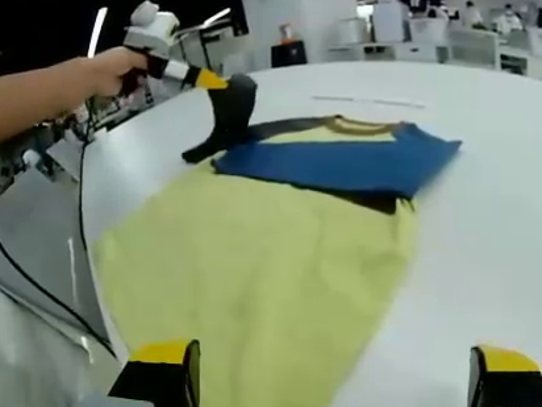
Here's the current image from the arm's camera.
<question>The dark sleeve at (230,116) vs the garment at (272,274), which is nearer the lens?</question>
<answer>garment</answer>
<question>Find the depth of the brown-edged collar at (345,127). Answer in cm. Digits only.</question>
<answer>39.7</answer>
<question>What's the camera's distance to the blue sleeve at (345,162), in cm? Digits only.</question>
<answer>30.1</answer>
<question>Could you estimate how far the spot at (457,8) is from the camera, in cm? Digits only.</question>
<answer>383.9</answer>
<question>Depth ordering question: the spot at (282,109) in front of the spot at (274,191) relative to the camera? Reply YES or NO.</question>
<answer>NO</answer>
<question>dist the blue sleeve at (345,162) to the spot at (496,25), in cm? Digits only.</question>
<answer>592.1</answer>
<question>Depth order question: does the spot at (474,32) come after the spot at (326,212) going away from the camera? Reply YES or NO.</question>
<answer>YES</answer>
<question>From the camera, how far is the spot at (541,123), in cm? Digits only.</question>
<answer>28.8</answer>
